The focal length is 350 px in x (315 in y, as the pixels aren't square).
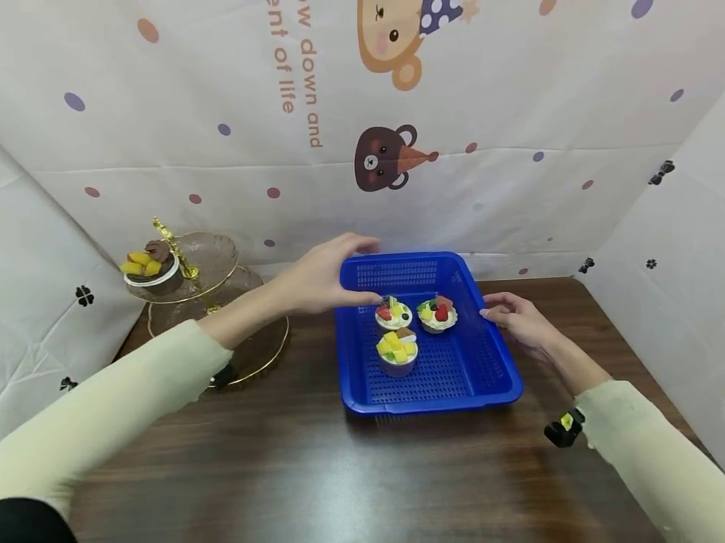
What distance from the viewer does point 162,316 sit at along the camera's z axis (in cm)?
58.5

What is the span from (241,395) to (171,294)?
247mm

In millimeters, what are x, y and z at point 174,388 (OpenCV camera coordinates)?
(-177, 122, 328)

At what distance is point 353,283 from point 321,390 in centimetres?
24.4

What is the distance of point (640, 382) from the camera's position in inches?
25.00

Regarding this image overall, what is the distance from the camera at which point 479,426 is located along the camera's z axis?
0.58 m

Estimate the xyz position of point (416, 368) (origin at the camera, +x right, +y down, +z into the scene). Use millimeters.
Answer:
(98, 197, 641)

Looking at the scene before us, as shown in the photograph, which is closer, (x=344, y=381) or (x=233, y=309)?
(x=233, y=309)

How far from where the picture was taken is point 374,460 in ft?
1.74

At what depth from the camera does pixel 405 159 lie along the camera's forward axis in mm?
519

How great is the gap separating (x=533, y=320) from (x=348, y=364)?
29.6 centimetres

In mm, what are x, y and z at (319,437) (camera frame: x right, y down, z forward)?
(-68, 294, 558)

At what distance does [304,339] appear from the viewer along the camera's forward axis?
703 millimetres

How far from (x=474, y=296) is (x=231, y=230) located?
457 mm

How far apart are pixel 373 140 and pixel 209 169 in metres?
0.24

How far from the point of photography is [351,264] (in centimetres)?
71.5

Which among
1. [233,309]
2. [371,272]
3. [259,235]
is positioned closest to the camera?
[233,309]

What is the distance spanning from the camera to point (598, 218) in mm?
677

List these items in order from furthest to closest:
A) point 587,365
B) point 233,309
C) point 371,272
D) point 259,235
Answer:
1. point 371,272
2. point 259,235
3. point 587,365
4. point 233,309

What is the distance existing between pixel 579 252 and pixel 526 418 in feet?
1.34

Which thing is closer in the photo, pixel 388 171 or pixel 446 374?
pixel 388 171

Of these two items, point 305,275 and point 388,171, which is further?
point 388,171

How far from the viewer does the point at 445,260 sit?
728 millimetres
